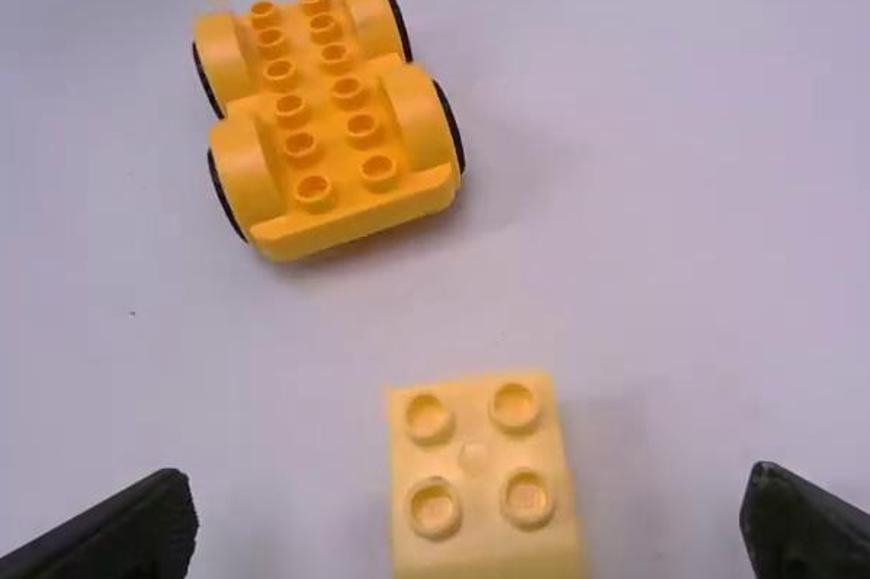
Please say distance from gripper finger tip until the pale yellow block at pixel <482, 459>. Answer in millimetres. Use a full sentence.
Right now, the pale yellow block at pixel <482, 459> is 7mm from the gripper tips.
